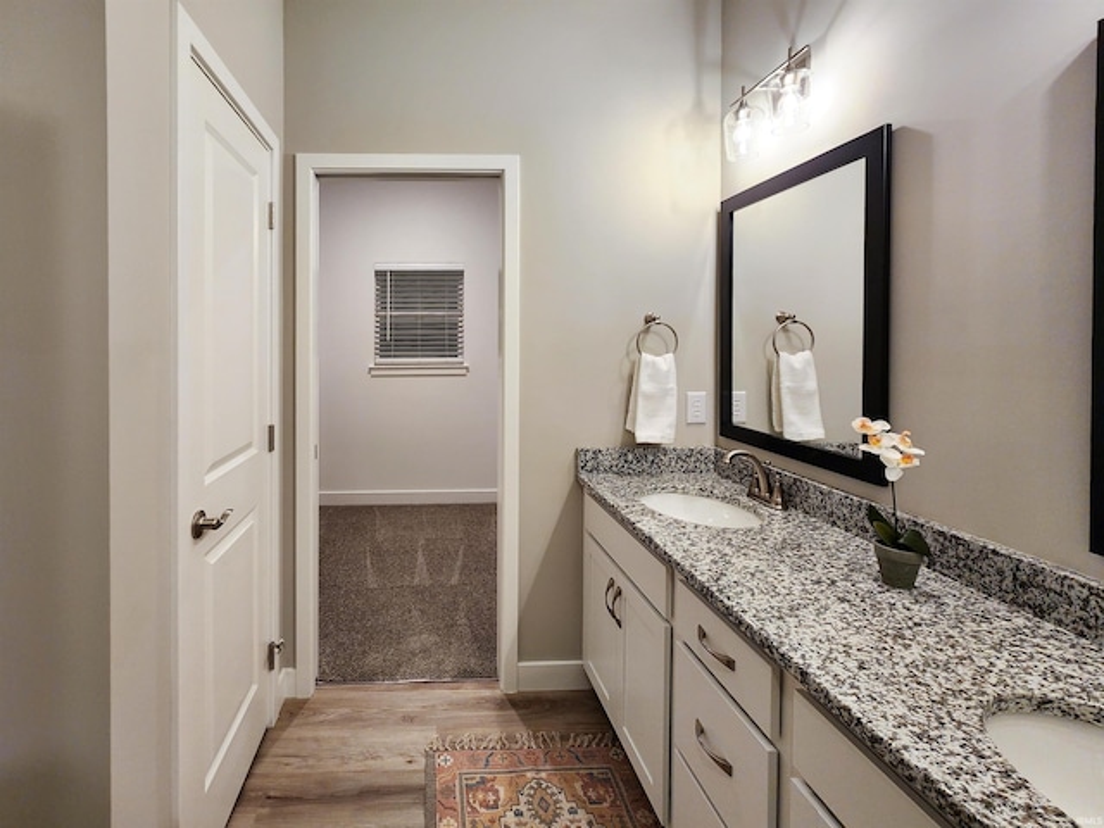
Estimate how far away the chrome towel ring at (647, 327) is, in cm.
252.5
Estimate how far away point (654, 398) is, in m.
2.453
